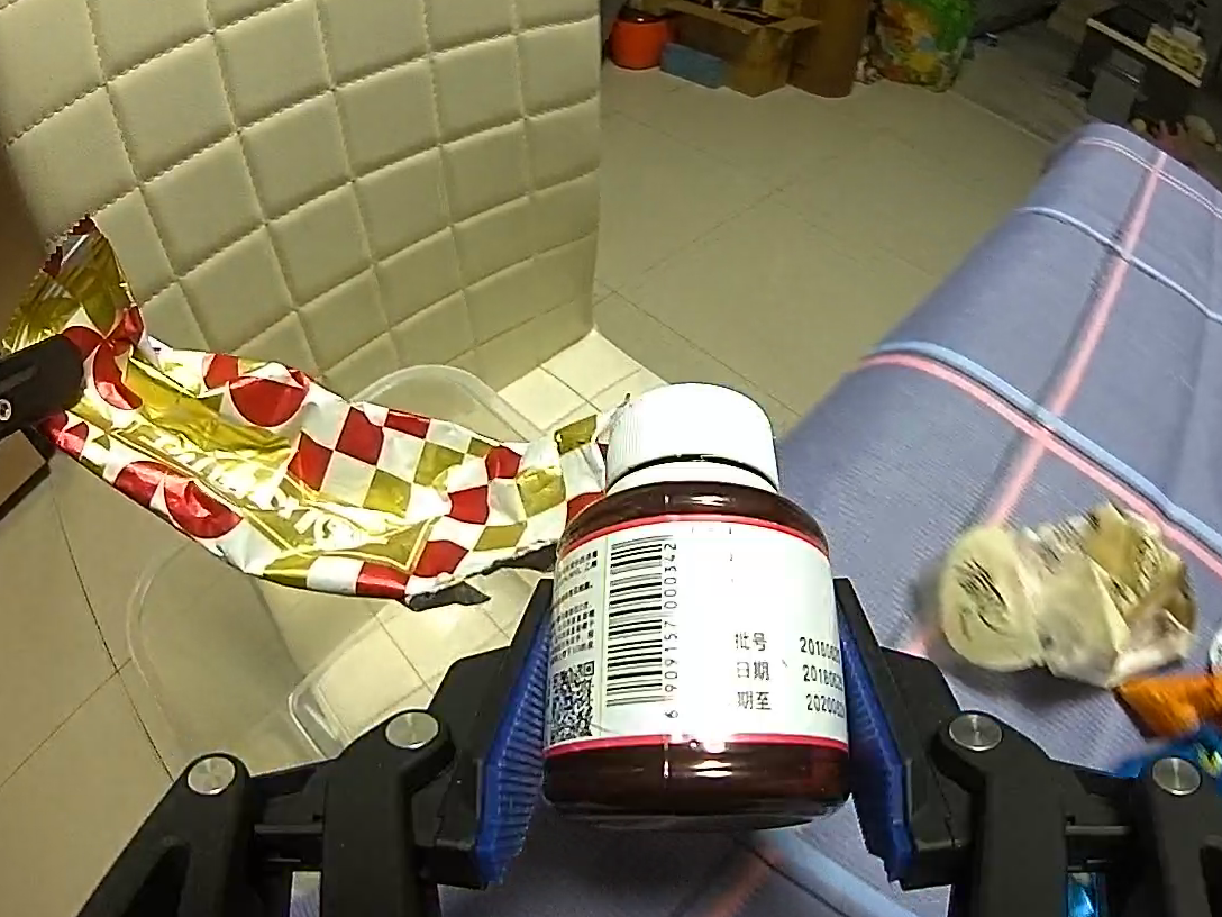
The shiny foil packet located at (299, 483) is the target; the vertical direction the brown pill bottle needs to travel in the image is up.
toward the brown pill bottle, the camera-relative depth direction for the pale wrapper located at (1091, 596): closer
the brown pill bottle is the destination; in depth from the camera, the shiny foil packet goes closer
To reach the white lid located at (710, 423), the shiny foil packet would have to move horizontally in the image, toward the right.
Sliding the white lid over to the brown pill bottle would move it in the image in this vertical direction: down.
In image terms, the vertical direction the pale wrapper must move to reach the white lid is up.
